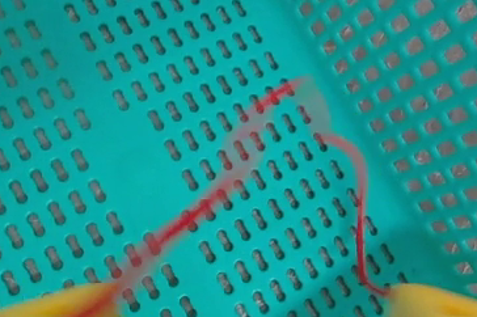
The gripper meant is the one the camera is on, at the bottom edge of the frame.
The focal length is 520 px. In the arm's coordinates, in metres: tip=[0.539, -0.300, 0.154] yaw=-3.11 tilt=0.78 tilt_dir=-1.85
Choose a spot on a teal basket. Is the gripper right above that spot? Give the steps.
Teal basket: pixel (464, 64)
Spot straight below the gripper: (168, 284)
Error right in the picture ≈ 0.096 m
Error up in the picture ≈ 0.076 m
Picture right, in the arm's axes = (cos(yaw), sin(yaw)) = (cos(-3.11), sin(-3.11)) = (-1.000, -0.032)
Picture up, in the arm's axes = (-sin(yaw), cos(yaw)) = (0.032, -1.000)
Move = error right × picture right + error up × picture up = 0.096 × (-1.000, -0.032) + 0.076 × (0.032, -1.000) = (-0.094, -0.079) m
Target = tip + move = (0.539, -0.300) + (-0.094, -0.079) = (0.445, -0.379) m
Distance to move = √((-0.094)² + (-0.079)²) = 0.123 m
Lined up (within 0.02 m)? 0.123 ≥ 0.02, so no
